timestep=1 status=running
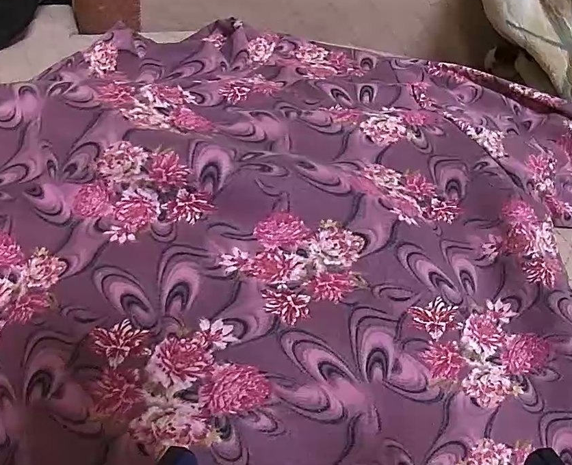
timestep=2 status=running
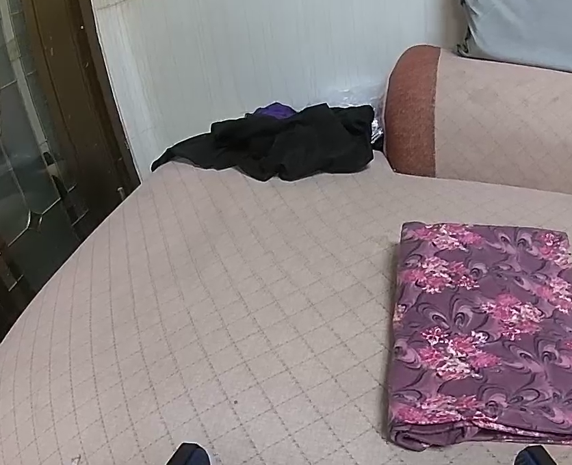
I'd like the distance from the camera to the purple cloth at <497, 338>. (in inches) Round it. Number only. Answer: 14
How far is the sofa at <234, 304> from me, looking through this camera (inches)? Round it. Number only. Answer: 20
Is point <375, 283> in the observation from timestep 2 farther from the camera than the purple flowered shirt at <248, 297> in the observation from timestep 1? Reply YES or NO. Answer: YES
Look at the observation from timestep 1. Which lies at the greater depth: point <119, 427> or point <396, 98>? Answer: point <396, 98>
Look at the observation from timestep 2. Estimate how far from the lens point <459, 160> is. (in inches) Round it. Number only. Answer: 29
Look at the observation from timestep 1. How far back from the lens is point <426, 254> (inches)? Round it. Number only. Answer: 9
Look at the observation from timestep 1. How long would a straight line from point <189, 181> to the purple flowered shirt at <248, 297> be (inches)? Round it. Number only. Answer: 3
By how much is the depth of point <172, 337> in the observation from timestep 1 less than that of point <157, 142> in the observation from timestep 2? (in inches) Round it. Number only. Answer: 50
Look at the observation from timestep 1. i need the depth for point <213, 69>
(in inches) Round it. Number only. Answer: 12
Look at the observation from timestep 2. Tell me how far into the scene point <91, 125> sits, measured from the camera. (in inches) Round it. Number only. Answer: 48
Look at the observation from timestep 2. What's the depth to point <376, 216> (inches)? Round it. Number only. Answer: 26
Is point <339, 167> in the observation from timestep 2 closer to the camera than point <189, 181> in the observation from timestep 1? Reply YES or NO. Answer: NO
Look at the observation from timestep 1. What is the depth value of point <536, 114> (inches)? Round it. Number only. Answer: 13
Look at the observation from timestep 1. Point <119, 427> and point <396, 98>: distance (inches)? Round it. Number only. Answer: 11
